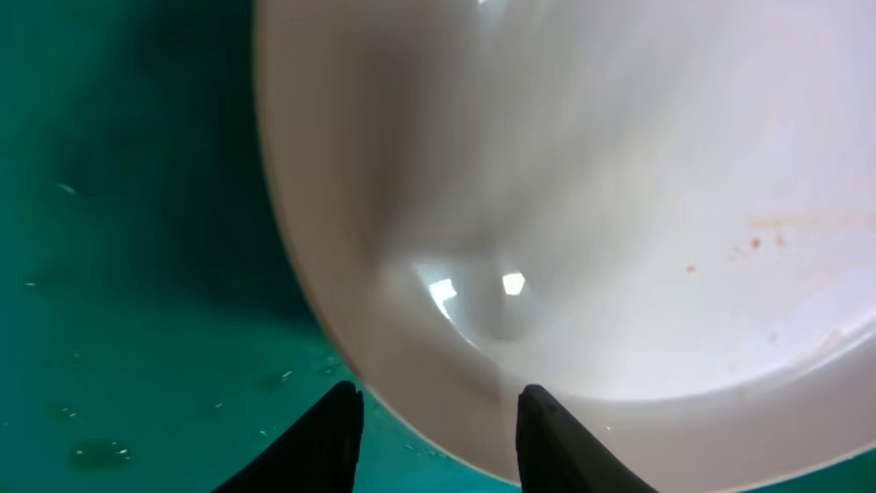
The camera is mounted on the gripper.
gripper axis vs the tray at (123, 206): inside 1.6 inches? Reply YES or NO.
NO
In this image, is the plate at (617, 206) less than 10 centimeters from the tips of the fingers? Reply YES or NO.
YES
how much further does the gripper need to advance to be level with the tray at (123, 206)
Approximately 8 millimeters
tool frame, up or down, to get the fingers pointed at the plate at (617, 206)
Up
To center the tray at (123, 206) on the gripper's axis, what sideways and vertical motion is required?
60 millimeters left, 42 millimeters up
